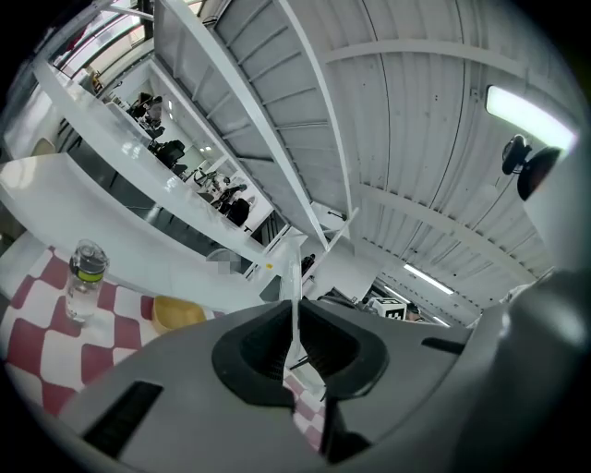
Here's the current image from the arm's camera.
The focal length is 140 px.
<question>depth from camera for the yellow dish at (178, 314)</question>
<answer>I'd estimate 32.4 cm.</answer>
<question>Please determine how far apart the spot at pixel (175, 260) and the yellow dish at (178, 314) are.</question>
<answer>approx 54.8 cm</answer>
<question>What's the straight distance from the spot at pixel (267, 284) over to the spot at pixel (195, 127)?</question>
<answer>I'd say 648.8 cm.</answer>
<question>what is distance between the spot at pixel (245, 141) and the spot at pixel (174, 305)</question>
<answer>approx 81.9 cm</answer>
